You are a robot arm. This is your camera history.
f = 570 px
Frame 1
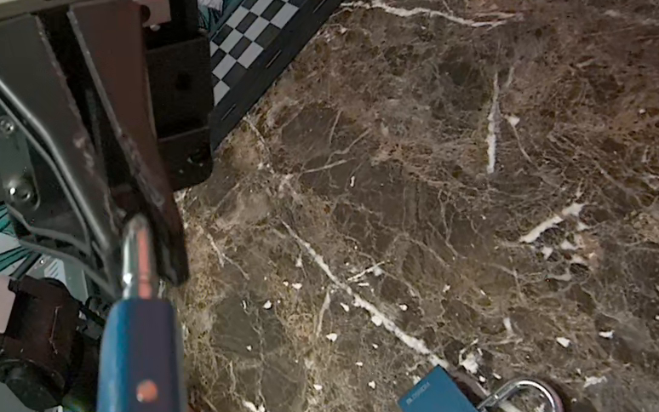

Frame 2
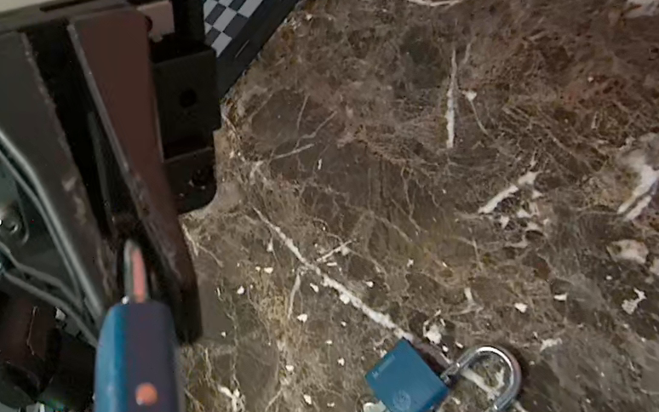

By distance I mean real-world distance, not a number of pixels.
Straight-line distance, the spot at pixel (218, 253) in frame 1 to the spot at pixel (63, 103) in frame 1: 18 in.
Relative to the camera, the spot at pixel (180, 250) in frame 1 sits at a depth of 5 in.
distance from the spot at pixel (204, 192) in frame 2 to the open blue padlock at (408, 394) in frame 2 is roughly 9 in
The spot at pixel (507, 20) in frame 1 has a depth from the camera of 20 in.
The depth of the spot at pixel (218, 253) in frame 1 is 22 in.
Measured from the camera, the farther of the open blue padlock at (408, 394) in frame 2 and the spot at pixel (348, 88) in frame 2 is the spot at pixel (348, 88) in frame 2.
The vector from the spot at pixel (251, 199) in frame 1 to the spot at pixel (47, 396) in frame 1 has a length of 10 in.
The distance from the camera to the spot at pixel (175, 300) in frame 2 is 4 in.
